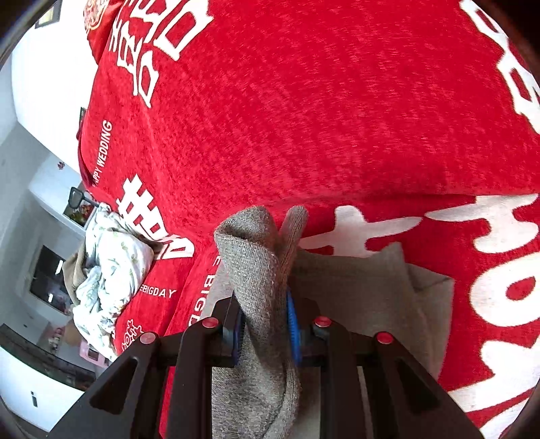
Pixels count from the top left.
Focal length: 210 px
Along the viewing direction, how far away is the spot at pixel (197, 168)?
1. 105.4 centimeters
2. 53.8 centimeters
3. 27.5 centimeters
3.
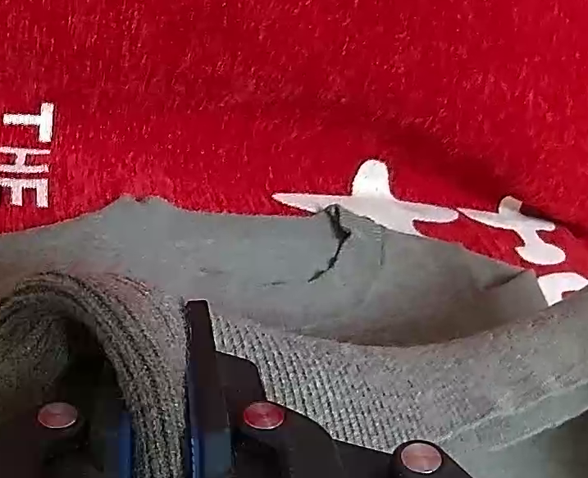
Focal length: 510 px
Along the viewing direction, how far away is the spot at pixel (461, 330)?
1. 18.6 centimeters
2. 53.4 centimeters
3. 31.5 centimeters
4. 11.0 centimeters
3.
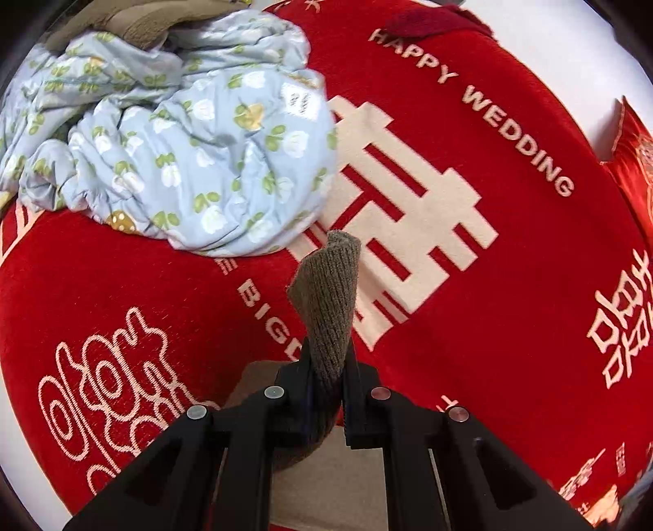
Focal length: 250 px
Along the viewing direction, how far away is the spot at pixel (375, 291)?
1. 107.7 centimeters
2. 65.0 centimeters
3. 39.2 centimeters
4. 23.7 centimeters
3.
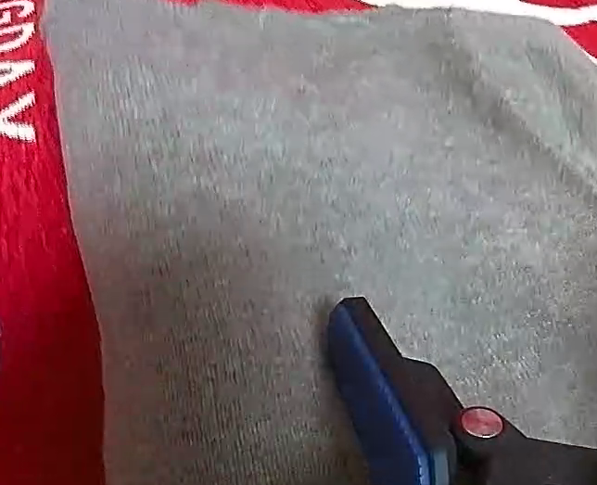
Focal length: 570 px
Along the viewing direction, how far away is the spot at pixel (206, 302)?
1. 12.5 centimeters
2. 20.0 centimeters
1.
